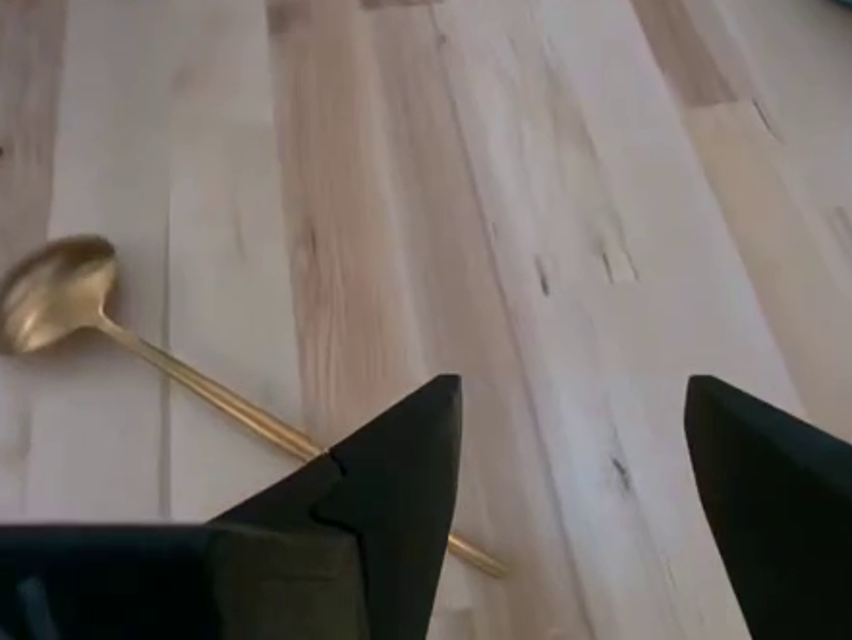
**Question:** Do you agree or disagree: the gripper isn't to the left of the slim gold handle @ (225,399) in the wrist camera image.
**Answer:** agree

**Question:** From the camera's view, which side of the slim gold handle, right or left, is nearer to the gripper?
**Answer:** right

